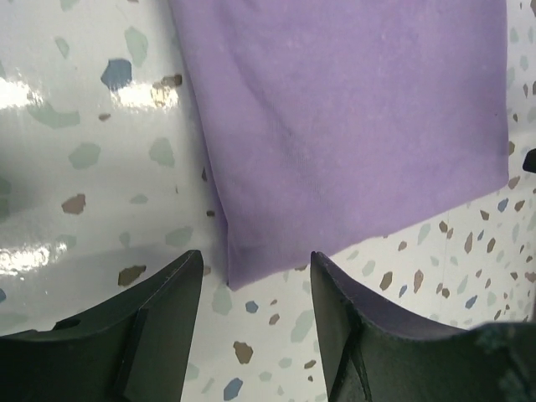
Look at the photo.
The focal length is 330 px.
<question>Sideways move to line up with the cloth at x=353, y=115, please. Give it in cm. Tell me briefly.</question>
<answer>Close to 6.1 cm to the right.</answer>
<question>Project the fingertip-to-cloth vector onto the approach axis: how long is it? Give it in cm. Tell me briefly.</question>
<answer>10.3 cm or so.</answer>
